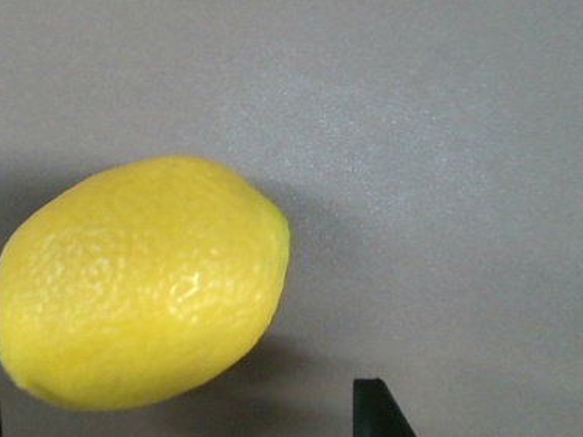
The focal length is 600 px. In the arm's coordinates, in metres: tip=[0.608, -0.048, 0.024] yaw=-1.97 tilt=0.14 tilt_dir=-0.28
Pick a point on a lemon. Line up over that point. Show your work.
Lemon: at (140, 284)
Spot straight below the gripper: (178, 389)
Gap right in the picture ≈ -0.005 m
Gap up in the picture ≈ 0.034 m
Picture right, in the arm's axes = (cos(yaw), sin(yaw)) = (cos(-1.97), sin(-1.97)) = (-0.389, -0.921)
Picture up, in the arm's axes = (-sin(yaw), cos(yaw)) = (0.921, -0.389)
Move = gap right * picture right + gap up * picture up = -0.005 * (-0.389, -0.921) + 0.034 * (0.921, -0.389) = (0.033, -0.009) m
New position = tip + move = (0.608, -0.048) + (0.033, -0.009) = (0.641, -0.057) m
Distance to move = sqrt(0.033^2 + (-0.009)^2) = 0.034 m
Lined up to begin with (within 0.02 m)? 0.034 >= 0.02, so no
